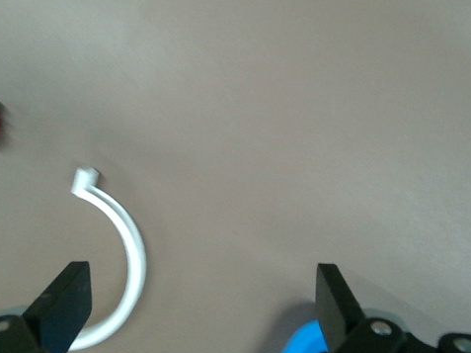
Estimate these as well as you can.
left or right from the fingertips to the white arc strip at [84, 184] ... Left.
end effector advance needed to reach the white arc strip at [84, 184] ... 21 centimetres.
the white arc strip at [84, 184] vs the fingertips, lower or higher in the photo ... Higher.
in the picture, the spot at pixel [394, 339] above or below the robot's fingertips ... Below.
